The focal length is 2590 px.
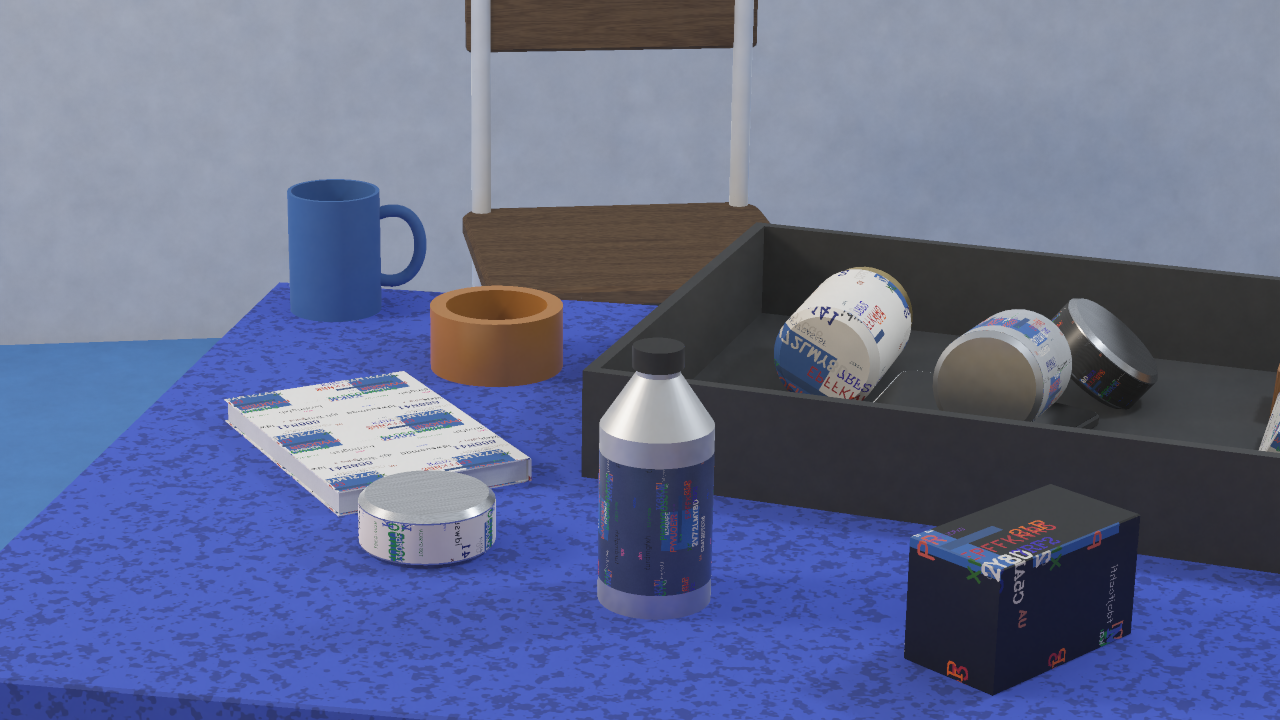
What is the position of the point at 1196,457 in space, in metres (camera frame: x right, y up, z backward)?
(0.341, -0.060, -1.589)

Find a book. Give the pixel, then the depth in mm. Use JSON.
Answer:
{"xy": [370, 436], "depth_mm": 1753}

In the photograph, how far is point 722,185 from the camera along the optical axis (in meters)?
4.731

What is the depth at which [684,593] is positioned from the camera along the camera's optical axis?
1.513 meters

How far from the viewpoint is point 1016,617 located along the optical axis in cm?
142.0

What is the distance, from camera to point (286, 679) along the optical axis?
4.690 ft

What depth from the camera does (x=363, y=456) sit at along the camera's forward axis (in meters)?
1.716

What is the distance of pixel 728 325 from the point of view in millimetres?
1994

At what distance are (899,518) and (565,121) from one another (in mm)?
3043

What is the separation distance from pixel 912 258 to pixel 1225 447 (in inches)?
18.88

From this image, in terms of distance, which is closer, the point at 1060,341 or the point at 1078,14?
the point at 1060,341

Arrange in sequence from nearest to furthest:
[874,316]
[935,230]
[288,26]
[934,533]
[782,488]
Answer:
[934,533] → [782,488] → [874,316] → [288,26] → [935,230]

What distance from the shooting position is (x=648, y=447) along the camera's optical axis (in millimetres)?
1480

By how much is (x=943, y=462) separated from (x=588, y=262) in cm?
190.3

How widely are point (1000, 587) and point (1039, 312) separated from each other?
0.633 meters

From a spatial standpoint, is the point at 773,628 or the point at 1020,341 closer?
the point at 773,628

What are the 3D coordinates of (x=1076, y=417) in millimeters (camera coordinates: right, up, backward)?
(308, -41, -1828)

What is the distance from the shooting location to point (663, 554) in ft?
4.924
